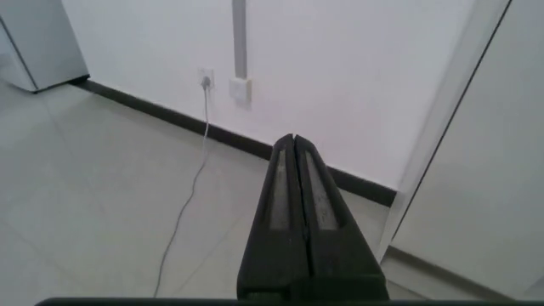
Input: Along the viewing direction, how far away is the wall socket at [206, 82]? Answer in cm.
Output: 80.2 cm
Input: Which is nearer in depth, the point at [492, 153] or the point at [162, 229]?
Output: the point at [492, 153]
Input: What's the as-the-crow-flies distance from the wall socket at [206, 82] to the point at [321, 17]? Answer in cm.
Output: 38.2 cm
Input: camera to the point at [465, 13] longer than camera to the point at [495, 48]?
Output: yes
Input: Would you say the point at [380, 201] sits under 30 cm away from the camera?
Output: no
